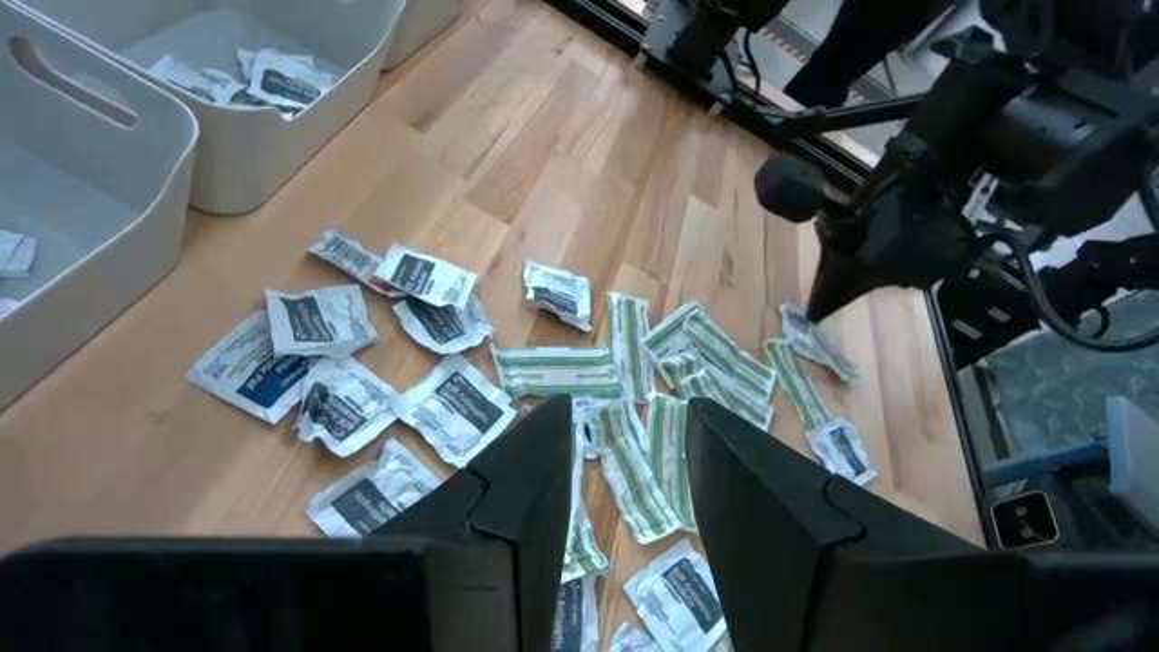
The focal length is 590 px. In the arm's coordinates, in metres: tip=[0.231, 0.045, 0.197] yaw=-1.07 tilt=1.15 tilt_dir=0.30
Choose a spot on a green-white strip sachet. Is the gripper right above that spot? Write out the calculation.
Green-white strip sachet: at (645, 509)
Where the gripper would land: below the image
Gap right in the image ≈ 0.115 m
Gap up in the image ≈ 0.096 m
Image right, in the arm's axes = (cos(yaw), sin(yaw)) = (cos(-1.07), sin(-1.07)) = (0.480, -0.877)
Image up, in the arm's axes = (-sin(yaw), cos(yaw)) = (0.877, 0.480)
Move = gap right × image right + gap up × image up = 0.115 × (0.480, -0.877) + 0.096 × (0.877, 0.480) = (0.139, -0.055) m
Target = tip + move = (0.231, 0.045) + (0.139, -0.055) = (0.370, -0.010) m
Distance to move = √(0.139² + (-0.055)²) = 0.149 m
Lined up (within 0.02 m)? 0.149 ≥ 0.02, so no
